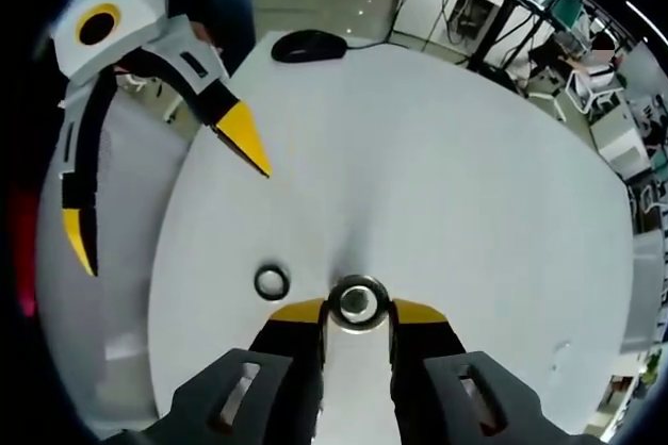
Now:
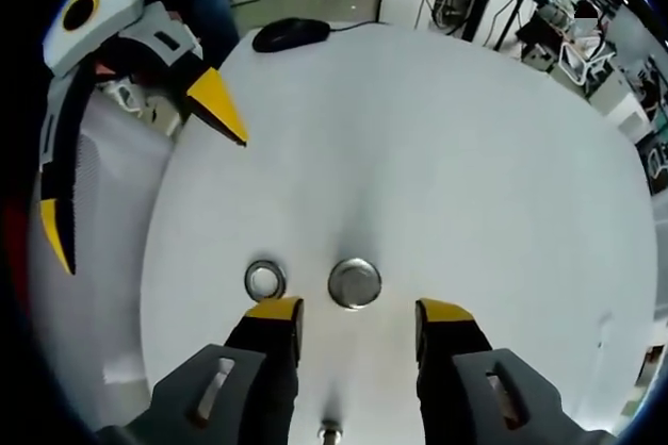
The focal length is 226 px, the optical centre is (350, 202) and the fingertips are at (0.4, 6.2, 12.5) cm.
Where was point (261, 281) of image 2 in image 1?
[270, 283]
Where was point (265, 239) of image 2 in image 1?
[274, 247]
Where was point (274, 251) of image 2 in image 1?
[281, 257]
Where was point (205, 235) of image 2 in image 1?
[217, 238]
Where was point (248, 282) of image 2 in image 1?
[258, 284]
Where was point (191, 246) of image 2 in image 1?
[204, 246]
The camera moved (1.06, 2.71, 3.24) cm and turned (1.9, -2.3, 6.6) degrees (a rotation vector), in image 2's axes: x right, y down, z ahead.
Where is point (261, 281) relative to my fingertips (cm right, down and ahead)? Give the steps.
Match in image 1: (270, 283)
Lens distortion: small
With the camera's turn undone = (270, 283) rotated by (-1.9, 2.3, -6.6) degrees = (289, 299)
Disparity in x = 289 - 261 = 28 px
Pixels from centre = 289 - 350 = -61 px
Depth = (focal length * move right - pixels from centre * move ahead) / disparity = (226 * 1.06 - (-61) * 3.24) / 28 = (239.56 - (-197.64)) / 28 = 437.2 / 28 = 15.6 cm
Right of the camera ~ -6.8 cm
Down from the camera ~ 6.1 cm
From the fingertips = (right, down, depth) - fingertips = (-6.8, 6.1, 15.6) - (0.4, 6.2, 12.5) = (-7.2, -0.1, 3.1) cm
Between the fingers? no
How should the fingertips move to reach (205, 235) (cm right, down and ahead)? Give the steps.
Match in image 1: (217, 238)
Lens distortion: too large to triangulate
Depth by eye ~ 17.0 cm
Right of the camera ~ -13.0 cm
Down from the camera ~ 3.0 cm
From the fingertips = (right, down, depth) - fingertips = (-13.0, 3.0, 17.0) - (0.4, 6.2, 12.5) = (-13.4, -3.2, 4.5) cm
Between the fingers? no
